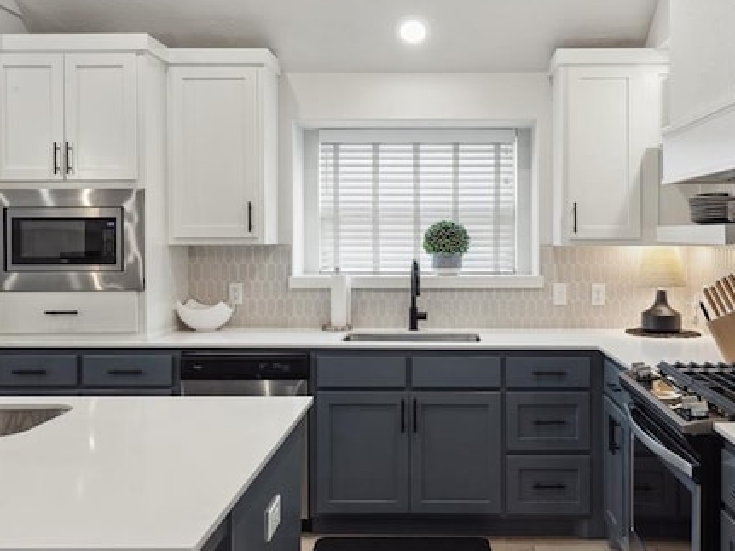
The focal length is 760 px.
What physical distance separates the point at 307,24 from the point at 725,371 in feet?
8.79

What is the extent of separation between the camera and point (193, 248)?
14.2ft

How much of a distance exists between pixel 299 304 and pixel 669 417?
99.1 inches

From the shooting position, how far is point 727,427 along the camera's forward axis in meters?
1.94

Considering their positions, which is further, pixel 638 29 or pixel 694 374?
pixel 638 29

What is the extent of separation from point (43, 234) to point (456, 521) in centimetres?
242

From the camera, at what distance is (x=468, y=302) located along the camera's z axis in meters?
4.22

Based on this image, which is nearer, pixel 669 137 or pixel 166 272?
pixel 669 137

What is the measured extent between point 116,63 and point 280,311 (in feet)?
5.03

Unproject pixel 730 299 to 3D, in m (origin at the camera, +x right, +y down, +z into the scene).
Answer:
(1.50, 0.10, 3.02)

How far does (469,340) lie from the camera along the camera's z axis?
152 inches

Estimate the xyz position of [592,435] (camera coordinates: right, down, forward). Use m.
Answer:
(1.05, 0.75, 3.50)

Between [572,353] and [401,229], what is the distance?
140 centimetres

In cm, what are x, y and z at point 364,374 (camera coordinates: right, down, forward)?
(-1, 46, 358)

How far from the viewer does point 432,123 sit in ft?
13.9

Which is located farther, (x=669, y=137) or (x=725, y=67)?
(x=669, y=137)

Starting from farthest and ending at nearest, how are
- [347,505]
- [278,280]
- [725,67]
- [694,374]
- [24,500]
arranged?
1. [278,280]
2. [347,505]
3. [694,374]
4. [725,67]
5. [24,500]

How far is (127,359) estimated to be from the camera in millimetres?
3697

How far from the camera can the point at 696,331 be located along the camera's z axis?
3827 millimetres

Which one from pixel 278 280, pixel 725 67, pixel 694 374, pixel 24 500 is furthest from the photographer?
pixel 278 280

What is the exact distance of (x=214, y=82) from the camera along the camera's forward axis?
3.93 meters

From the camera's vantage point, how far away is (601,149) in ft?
12.2

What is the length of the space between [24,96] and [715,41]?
10.2 ft
